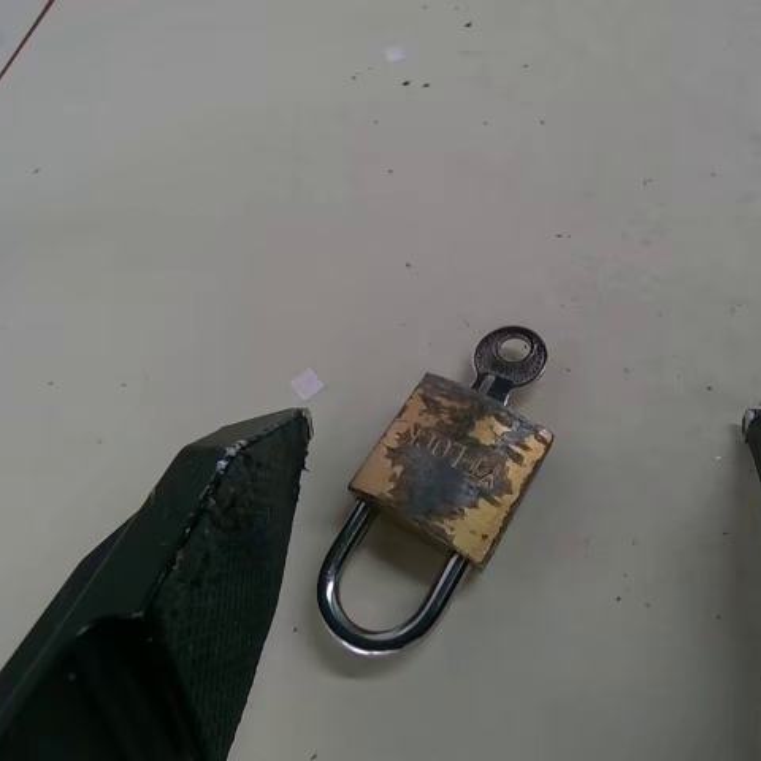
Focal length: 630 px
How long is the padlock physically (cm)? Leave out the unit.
5.9
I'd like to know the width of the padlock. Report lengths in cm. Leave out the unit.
2.3
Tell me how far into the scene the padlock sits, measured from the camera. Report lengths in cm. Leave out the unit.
9.5
